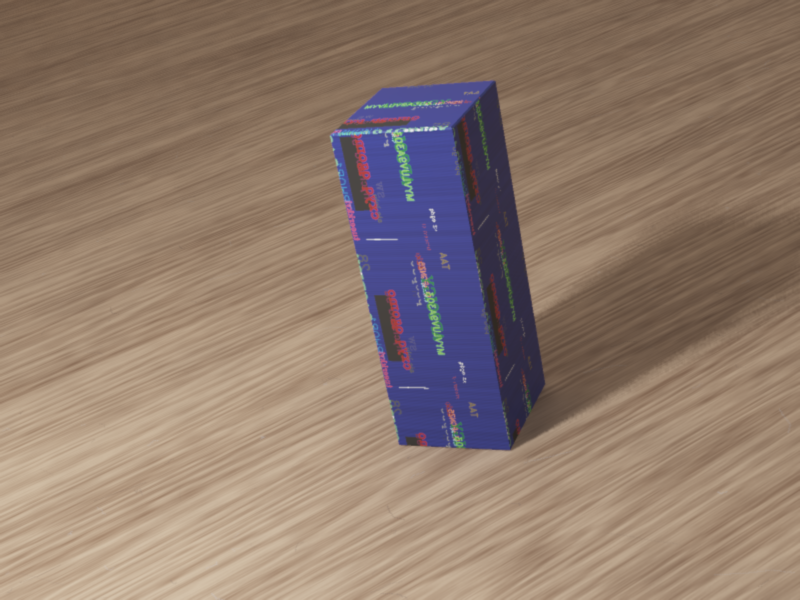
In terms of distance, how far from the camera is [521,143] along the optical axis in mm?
1198

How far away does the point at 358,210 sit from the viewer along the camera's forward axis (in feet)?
2.333

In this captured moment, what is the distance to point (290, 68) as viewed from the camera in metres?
1.582

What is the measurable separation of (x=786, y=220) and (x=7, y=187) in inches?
31.43

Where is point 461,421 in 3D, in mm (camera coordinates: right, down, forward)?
(35, 68, 752)

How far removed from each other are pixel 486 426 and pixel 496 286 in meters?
0.080

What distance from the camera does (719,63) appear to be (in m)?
1.295

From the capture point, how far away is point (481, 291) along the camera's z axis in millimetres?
707

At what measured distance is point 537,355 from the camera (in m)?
0.793

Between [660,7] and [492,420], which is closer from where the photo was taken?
[492,420]

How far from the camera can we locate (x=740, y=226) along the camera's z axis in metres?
0.956

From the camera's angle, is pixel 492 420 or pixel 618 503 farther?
pixel 492 420

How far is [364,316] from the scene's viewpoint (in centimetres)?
94.1

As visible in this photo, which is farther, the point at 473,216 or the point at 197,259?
the point at 197,259

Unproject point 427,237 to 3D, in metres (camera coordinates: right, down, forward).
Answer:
(0.014, -0.033, 0.703)

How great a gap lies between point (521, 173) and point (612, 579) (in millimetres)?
553

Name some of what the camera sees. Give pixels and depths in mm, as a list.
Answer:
- box (442, 262): 707 mm

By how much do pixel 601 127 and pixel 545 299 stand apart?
334 millimetres
